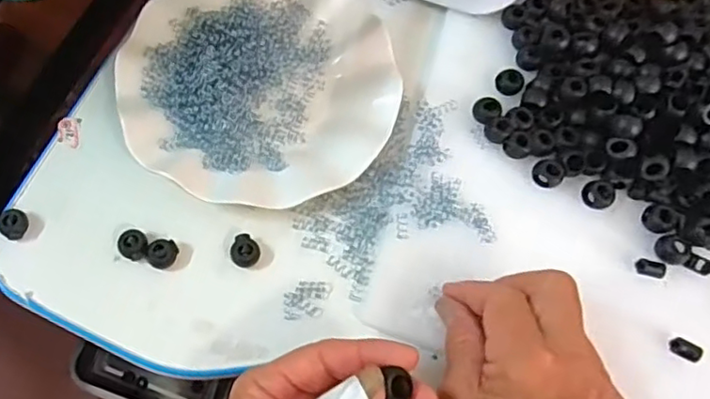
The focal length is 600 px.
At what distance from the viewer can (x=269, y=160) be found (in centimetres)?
38.4

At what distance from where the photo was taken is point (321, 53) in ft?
1.41

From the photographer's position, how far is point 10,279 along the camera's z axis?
0.33 m

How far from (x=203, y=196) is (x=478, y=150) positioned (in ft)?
0.59

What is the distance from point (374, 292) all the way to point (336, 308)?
0.03 meters

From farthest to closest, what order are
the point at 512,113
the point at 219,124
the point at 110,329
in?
the point at 512,113, the point at 219,124, the point at 110,329

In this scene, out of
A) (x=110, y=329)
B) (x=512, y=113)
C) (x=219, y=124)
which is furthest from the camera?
(x=512, y=113)

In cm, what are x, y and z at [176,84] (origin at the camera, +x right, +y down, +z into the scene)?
(-11.9, -7.7, 38.2)

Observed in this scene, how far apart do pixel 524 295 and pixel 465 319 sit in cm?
3.2

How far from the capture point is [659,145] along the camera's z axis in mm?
409

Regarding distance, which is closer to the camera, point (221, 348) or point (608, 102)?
point (221, 348)

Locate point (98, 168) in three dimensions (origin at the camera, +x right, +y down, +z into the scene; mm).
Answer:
(-168, -20, 370)

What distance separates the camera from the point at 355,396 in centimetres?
28.7

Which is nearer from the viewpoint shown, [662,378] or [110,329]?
[110,329]

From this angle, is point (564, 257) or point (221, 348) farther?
point (564, 257)

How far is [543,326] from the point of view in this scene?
32.1 centimetres

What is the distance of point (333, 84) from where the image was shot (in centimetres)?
41.6

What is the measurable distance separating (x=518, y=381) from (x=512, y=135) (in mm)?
172

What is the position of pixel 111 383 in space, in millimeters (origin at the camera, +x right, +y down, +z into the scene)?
(-373, 283, 880)

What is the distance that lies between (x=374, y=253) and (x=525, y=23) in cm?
20.4

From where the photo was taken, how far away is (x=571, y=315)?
0.33 m

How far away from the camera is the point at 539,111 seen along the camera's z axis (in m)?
0.42

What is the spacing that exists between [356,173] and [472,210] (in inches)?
2.90
